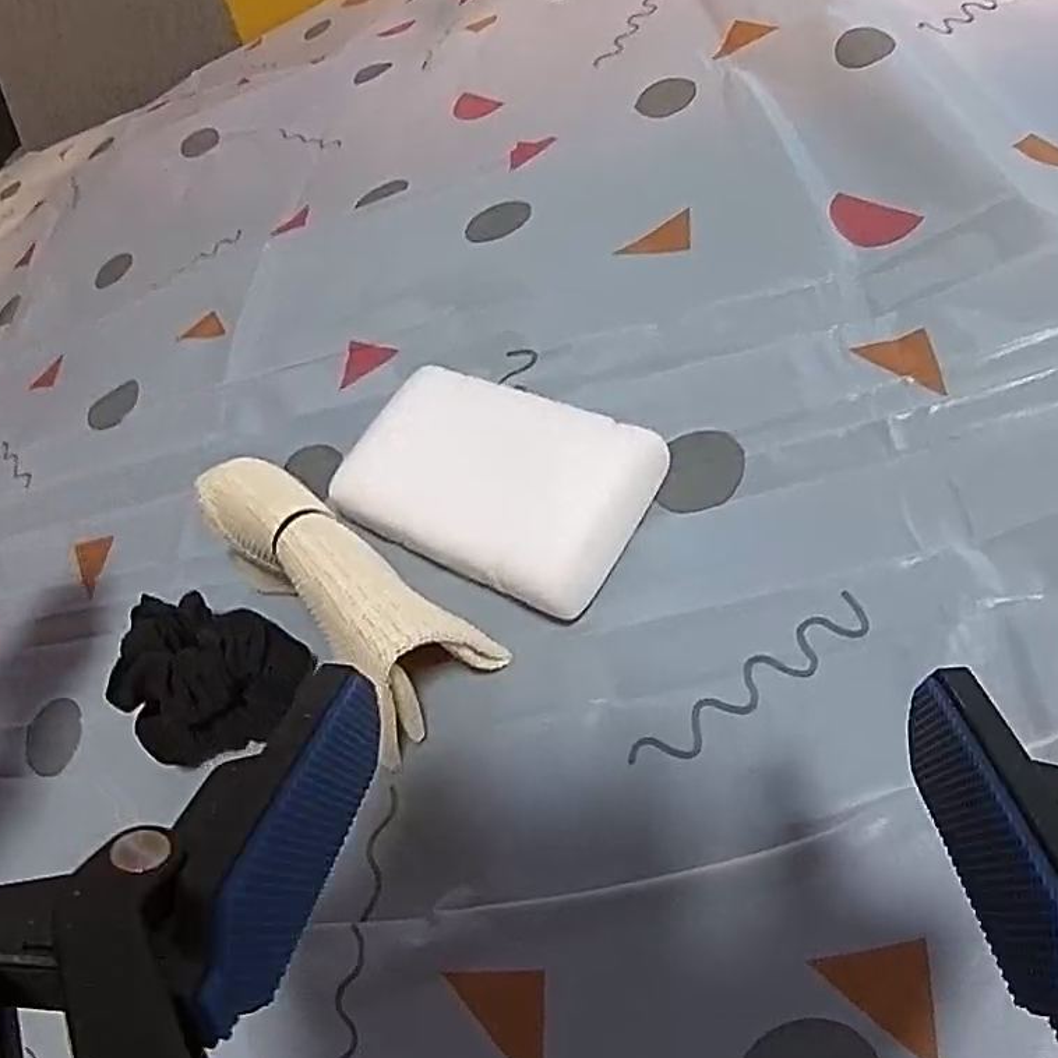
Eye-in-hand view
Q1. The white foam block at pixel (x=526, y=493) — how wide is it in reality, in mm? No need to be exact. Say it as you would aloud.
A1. fifty-eight millimetres

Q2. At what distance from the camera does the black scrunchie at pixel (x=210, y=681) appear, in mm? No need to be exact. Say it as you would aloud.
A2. two hundred three millimetres

